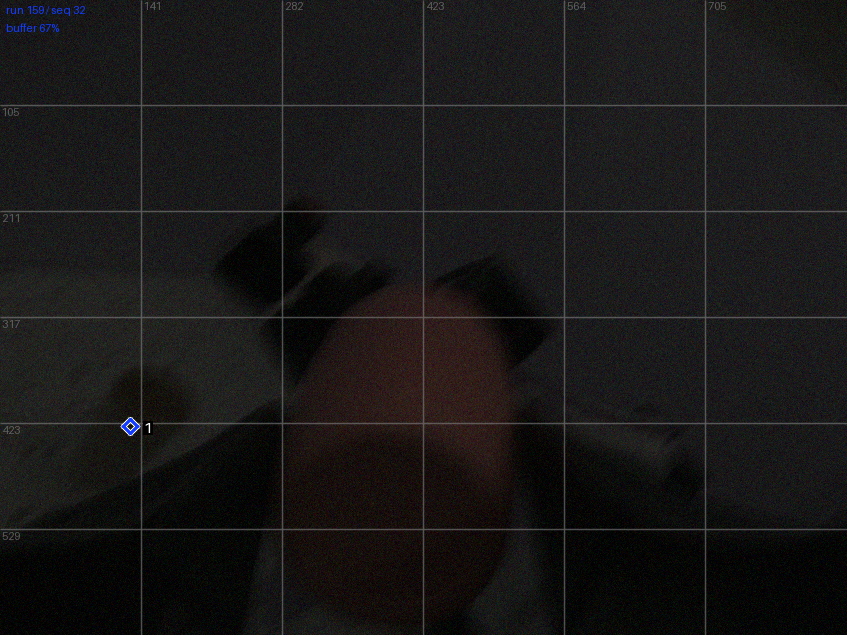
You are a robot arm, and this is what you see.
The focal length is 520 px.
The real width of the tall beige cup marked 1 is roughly 3 in.
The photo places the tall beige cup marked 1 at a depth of 20 in.
